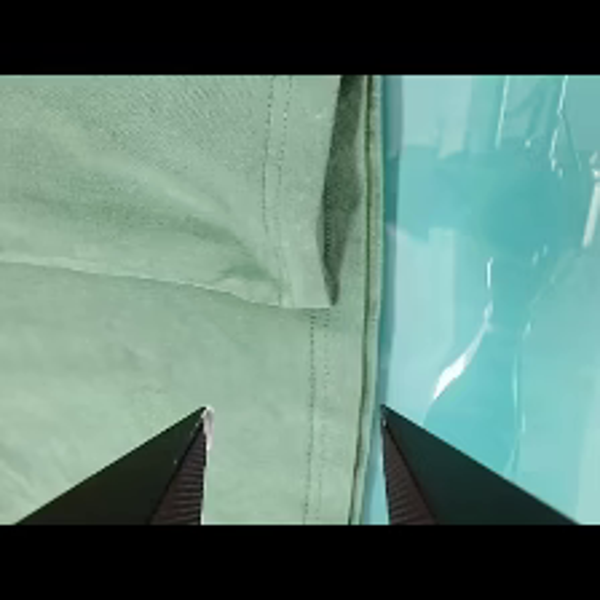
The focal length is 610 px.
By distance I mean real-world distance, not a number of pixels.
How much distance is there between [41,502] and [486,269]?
268 millimetres

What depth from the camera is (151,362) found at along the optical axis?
0.925 ft

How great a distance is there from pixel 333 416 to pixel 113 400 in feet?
0.355

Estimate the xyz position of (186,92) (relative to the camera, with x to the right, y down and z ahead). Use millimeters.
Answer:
(-26, -86, 219)

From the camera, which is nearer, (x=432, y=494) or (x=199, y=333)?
(x=432, y=494)

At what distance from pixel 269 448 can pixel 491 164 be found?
0.501ft

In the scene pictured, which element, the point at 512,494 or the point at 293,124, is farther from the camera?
the point at 293,124

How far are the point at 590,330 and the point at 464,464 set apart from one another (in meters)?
0.118

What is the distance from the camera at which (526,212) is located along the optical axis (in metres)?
0.209

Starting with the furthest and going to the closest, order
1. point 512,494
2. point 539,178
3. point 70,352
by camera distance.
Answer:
point 70,352
point 539,178
point 512,494

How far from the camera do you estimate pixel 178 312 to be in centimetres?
26.6

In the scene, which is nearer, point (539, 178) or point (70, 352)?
point (539, 178)

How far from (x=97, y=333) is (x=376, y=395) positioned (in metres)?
0.129

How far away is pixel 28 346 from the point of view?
0.985 feet

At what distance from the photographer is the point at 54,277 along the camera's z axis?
0.911 feet

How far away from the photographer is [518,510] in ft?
0.364

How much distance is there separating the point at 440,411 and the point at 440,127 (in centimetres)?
11.1

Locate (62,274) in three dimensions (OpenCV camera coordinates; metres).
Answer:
(-0.089, -0.026, 0.276)

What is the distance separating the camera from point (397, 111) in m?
0.208

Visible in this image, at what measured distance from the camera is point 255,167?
22.0 cm

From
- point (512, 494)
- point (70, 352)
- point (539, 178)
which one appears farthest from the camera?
point (70, 352)

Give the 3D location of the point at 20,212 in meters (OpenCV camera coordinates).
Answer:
(-0.104, -0.052, 0.266)

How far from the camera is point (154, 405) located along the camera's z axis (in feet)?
0.960
